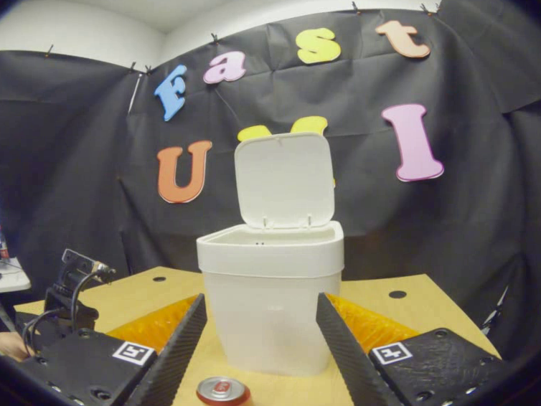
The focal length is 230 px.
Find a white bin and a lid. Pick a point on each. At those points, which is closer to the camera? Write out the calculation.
White bin: at (273, 260), depth ~ 25.4 cm
Lid: at (285, 184), depth ~ 44.2 cm
Compare the depths: 25.4 < 44.2
Closer to the camera: white bin
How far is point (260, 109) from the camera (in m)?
0.85
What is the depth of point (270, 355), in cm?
27.3
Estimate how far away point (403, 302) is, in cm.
47.4
